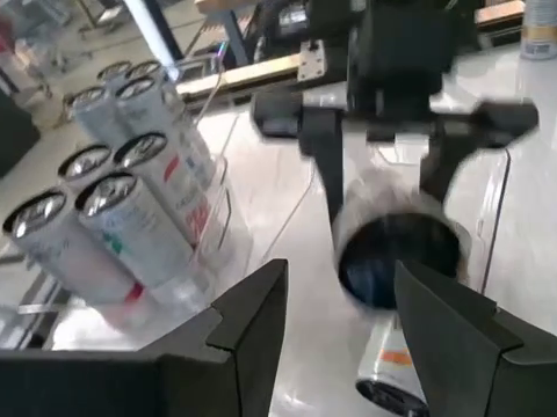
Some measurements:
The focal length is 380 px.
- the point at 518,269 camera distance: 32 cm
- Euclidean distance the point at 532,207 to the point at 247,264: 31 cm
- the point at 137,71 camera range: 53 cm
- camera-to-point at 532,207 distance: 36 cm
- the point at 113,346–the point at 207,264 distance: 13 cm
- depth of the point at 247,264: 43 cm
